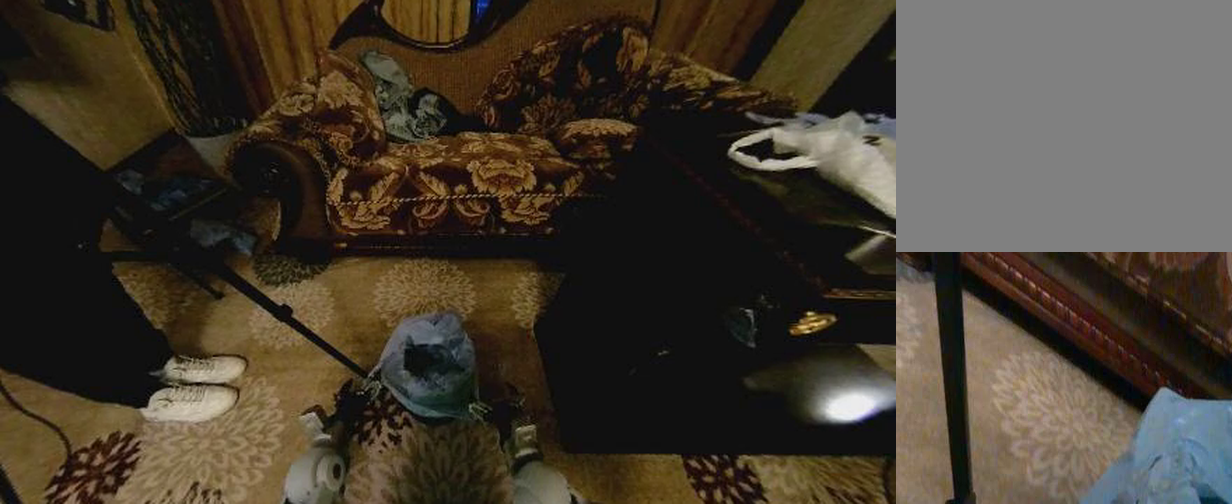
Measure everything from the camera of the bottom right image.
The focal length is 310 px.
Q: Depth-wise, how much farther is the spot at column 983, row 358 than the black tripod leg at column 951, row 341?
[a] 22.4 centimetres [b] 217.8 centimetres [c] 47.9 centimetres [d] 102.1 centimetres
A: [c]
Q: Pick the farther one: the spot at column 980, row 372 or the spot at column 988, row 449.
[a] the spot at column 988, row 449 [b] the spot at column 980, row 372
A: [b]
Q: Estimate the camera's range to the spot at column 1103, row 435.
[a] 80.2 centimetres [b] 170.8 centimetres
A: [a]
